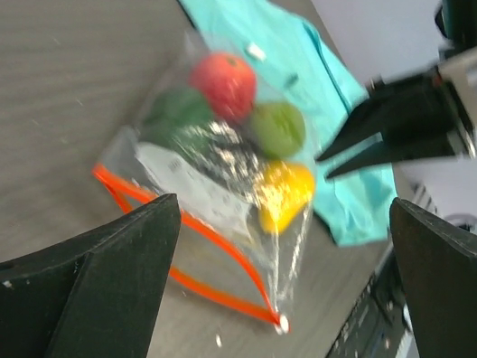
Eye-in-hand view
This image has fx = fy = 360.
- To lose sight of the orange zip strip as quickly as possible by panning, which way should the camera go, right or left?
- right
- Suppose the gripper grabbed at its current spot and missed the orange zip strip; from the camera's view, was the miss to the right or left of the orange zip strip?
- right
